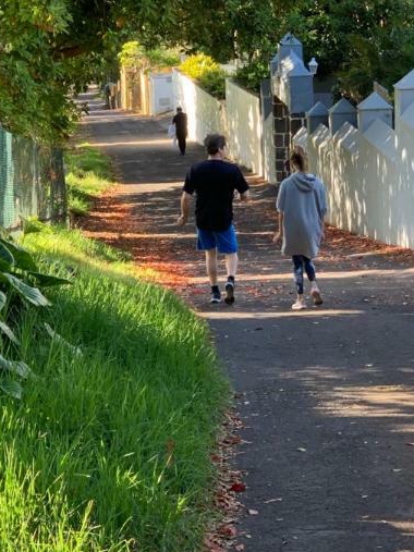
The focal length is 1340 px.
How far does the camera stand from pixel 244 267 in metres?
19.2

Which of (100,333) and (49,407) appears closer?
(49,407)

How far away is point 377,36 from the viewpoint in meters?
27.6

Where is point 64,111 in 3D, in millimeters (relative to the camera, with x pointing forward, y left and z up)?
(21609, 2314, 2676)

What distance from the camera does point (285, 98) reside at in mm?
29343

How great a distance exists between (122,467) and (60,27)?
11.0 meters

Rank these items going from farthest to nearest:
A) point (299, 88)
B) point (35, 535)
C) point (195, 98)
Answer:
point (195, 98), point (299, 88), point (35, 535)

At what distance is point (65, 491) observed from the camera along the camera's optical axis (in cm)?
550

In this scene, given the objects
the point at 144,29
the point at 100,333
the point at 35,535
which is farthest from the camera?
the point at 144,29

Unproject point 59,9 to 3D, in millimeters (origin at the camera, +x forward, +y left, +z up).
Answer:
(15996, 1784, 3228)

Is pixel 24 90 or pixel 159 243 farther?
pixel 159 243

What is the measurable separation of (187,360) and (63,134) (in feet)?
44.9

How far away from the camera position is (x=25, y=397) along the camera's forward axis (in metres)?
6.64

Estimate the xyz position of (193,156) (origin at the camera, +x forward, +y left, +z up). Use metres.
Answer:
(43.84, 0.45, 3.94)

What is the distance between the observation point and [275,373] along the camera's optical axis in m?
10.3

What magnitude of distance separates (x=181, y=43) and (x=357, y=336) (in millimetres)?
14639

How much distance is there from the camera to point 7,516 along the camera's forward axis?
5.02m

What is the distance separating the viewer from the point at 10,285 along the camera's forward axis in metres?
8.38

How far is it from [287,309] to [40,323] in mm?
5716

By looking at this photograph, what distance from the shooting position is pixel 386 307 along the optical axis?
13.4 m

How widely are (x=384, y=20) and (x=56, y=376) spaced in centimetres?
2319

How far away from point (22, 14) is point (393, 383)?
8460mm

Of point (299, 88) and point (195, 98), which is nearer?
point (299, 88)
